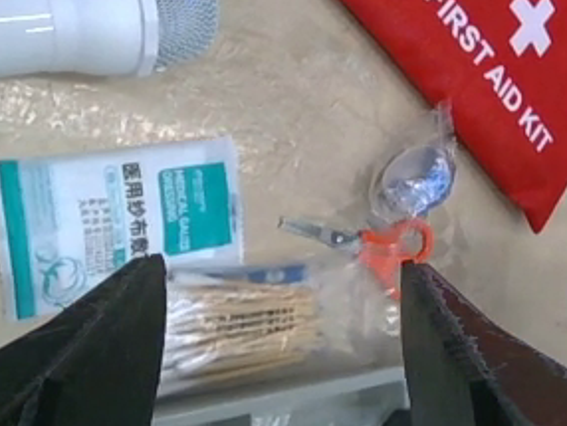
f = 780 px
Where in the image do you see a teal gauze packet, and how far from the camera (in inches)? -> [115, 218], 12.1 inches
Find the cotton swab packet. Give the pixel, then the depth in inches. -> [242, 327], 13.6 inches
